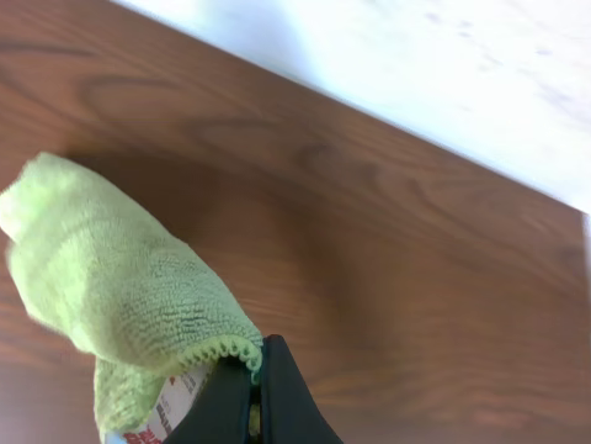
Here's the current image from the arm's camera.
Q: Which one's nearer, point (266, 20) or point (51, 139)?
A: point (51, 139)
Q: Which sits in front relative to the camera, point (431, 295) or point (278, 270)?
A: point (278, 270)
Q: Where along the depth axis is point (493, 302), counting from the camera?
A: 22.7 inches
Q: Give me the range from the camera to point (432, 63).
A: 17.9 inches
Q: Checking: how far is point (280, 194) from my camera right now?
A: 17.5 inches
